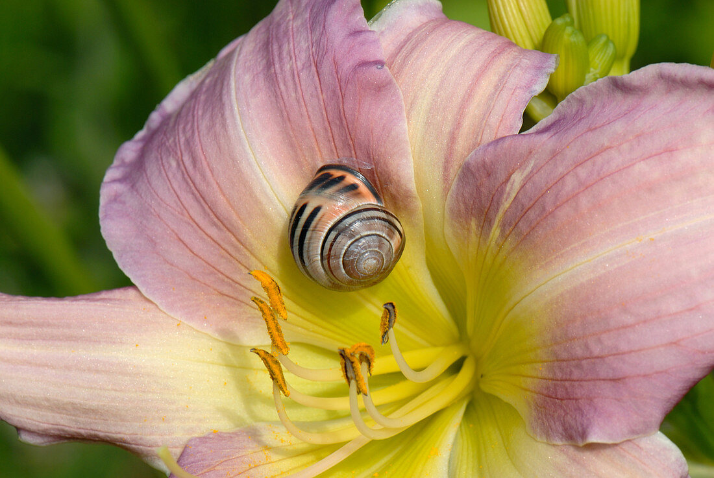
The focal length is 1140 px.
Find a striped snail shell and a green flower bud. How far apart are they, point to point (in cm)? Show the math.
Striped snail shell: at (344, 231), depth ≈ 18.7 cm
Green flower bud: at (568, 56), depth ≈ 20.2 cm
Offset in the image plane ≈ 5.1 cm
Depth offset = 20.2 - 18.7 = 1.5 cm
Straight-line distance = sqrt(offset in the image plane^2 + depth offset^2) = sqrt(5.1^2 + 1.5^2) = 5.3 cm
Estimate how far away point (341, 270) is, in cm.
18.9
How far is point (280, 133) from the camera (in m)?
0.20
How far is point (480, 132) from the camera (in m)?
0.19
